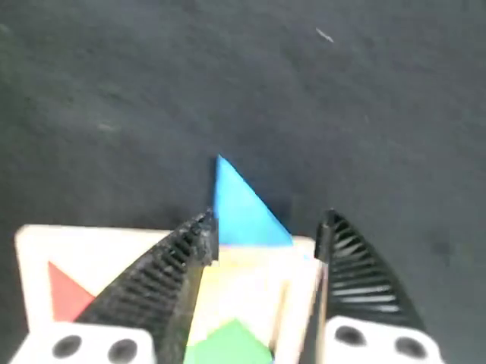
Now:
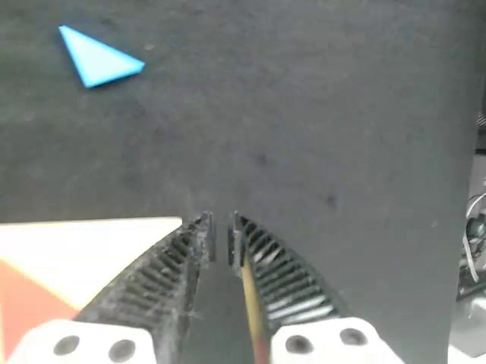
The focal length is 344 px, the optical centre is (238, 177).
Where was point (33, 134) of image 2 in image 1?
[125, 158]
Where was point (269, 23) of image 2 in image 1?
out of view
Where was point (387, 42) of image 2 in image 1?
out of view
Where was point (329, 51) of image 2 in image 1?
out of view
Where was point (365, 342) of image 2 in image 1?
on the gripper
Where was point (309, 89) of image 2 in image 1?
out of view
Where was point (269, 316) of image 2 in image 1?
moved
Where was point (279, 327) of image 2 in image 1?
on the gripper
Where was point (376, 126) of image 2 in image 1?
out of view
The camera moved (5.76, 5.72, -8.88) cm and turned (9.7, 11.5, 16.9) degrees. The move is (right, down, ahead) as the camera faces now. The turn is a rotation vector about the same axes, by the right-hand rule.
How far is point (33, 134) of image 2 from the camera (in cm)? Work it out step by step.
Match in image 1: (125, 158)
Lens distortion: small
With the camera's turn undone = (125, 158) rotated by (-9.7, -11.5, -16.9) degrees = (49, 265)
Parallax in y = 265 − 134 = 131 px
Pixels from centre = 265 − 177 = 88 px
Depth = (focal length × move down − pixels from centre × move ahead) ÷ parallax = (344 × 5.72 − 88 × (-8.88)) ÷ 131 = (1967.68 − (-781.44)) ÷ 131 = 2749.12 ÷ 131 = 21.0 cm
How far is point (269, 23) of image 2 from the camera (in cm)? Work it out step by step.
Match in image 1: out of view, so can't triangulate
Estimated depth ≈ 26.2 cm
